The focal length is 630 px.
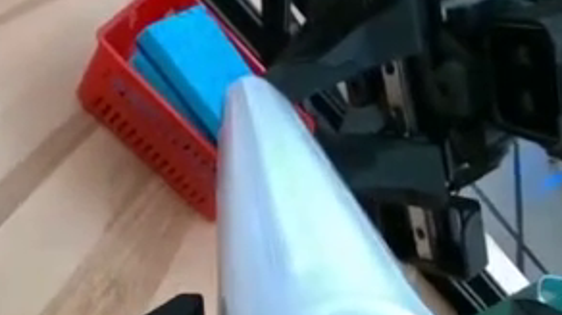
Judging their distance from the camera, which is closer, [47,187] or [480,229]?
[480,229]

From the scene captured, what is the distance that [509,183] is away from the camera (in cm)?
371.8

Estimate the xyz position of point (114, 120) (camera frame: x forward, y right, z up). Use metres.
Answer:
(0.403, -0.105, 0.023)

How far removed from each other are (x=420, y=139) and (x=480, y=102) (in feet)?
0.093

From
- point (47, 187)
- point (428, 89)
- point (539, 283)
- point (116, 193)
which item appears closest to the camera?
point (428, 89)

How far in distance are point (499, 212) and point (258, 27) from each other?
3.090 m

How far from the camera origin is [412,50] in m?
0.244

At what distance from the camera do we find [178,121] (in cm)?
38.0

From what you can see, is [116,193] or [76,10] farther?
[76,10]

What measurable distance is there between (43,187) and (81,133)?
0.051m

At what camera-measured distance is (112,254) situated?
36.4cm

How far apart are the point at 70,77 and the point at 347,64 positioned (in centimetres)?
23.5

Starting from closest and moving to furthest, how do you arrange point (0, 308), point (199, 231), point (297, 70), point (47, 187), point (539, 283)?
1. point (297, 70)
2. point (0, 308)
3. point (47, 187)
4. point (199, 231)
5. point (539, 283)

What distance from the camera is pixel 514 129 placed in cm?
25.3

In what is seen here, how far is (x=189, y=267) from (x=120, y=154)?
0.086 metres

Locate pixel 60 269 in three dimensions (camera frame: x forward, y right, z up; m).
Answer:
(0.335, -0.118, -0.061)

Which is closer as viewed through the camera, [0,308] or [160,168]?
[0,308]

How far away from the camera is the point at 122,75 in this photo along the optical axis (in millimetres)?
374

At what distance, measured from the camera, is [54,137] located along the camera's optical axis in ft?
1.242

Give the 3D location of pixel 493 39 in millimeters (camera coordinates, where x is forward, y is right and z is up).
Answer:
(253, 85, 47)

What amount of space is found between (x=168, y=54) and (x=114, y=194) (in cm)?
9.2

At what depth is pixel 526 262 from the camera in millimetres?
3306

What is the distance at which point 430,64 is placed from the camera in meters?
0.261
